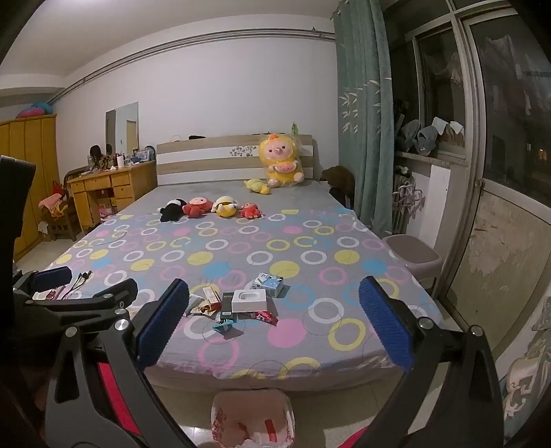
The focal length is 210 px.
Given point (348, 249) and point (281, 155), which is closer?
point (348, 249)

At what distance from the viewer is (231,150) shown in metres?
2.116

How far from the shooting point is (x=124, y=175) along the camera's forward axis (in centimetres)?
170.3

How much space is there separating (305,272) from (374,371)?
425mm

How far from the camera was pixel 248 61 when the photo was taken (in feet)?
5.996

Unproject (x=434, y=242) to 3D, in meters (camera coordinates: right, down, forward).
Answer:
(0.882, 0.117, 0.936)

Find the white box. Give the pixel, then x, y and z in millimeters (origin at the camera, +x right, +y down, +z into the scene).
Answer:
(249, 299), at (-77, 229, 590)

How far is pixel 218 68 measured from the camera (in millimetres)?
1838

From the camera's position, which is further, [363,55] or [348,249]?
[363,55]

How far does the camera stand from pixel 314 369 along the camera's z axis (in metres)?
0.400

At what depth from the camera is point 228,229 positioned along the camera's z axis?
1112 millimetres

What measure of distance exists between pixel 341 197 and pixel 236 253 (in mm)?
1308

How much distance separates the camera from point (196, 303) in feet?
1.898

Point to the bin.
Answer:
(253, 418)

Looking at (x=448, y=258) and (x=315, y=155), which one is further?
(x=315, y=155)

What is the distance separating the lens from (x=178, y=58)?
1.733 meters

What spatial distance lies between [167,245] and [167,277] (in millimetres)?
272

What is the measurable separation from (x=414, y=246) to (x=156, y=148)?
259.2 centimetres

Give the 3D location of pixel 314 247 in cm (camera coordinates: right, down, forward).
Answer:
(16.8, 11.7, 91.0)
